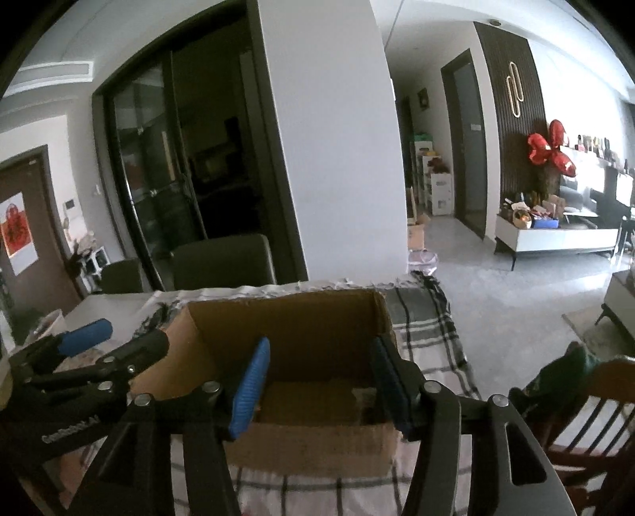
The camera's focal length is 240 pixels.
> Under 0.86 metres from the camera, the spot at (326, 236)? Format: JSON
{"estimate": false}
> Under 2 metres from the camera, the spot at (242, 232)? Format: JSON
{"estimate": true}
> Under 0.5 metres from the camera, the spot at (269, 120)? Format: JSON
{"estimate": false}
> Under 0.4 metres from the camera, the spot at (229, 274)? Format: JSON
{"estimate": false}
> Under 1 metre from the camera, the spot at (472, 220)? Format: JSON
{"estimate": false}
